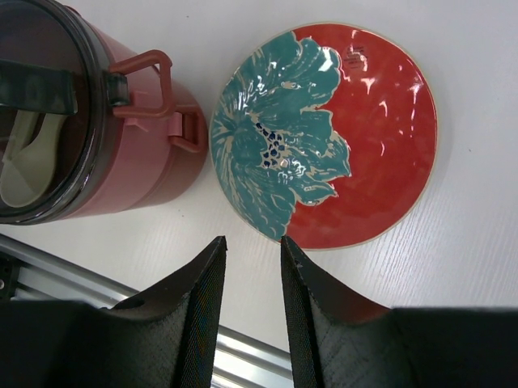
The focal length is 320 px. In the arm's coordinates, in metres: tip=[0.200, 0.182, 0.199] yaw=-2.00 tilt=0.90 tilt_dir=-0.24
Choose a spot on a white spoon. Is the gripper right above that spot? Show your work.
White spoon: pixel (27, 174)
Going straight down, the gripper lands at: (292, 217)
Error right in the image ≈ -0.152 m
Error up in the image ≈ 0.034 m
Image right, in the arm's axes = (cos(yaw), sin(yaw)) = (cos(-2.00), sin(-2.00)) = (-0.416, -0.909)
Image up, in the arm's axes = (-sin(yaw), cos(yaw)) = (0.909, -0.416)
Move = error right × image right + error up × image up = -0.152 × (-0.416, -0.909) + 0.034 × (0.909, -0.416) = (0.094, 0.124) m
Target = tip + move = (0.200, 0.182) + (0.094, 0.124) = (0.294, 0.306) m
Length of the move = √(0.094² + 0.124²) = 0.156 m
Lined up (within 0.02 m)? 0.156 ≥ 0.02, so no
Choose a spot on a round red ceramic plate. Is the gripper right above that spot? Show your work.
Round red ceramic plate: pixel (324, 123)
Going straight down, the gripper lands at: (292, 217)
Error right in the image ≈ 0.031 m
Error up in the image ≈ 0.093 m
Image right, in the arm's axes = (cos(yaw), sin(yaw)) = (cos(-2.00), sin(-2.00)) = (-0.416, -0.909)
Image up, in the arm's axes = (-sin(yaw), cos(yaw)) = (0.909, -0.416)
Move = error right × image right + error up × image up = 0.031 × (-0.416, -0.909) + 0.093 × (0.909, -0.416) = (0.072, -0.067) m
Target = tip + move = (0.200, 0.182) + (0.072, -0.067) = (0.272, 0.115) m
Length of the move = √(0.072² + (-0.067)²) = 0.098 m
Lined up (within 0.02 m)? 0.098 ≥ 0.02, so no
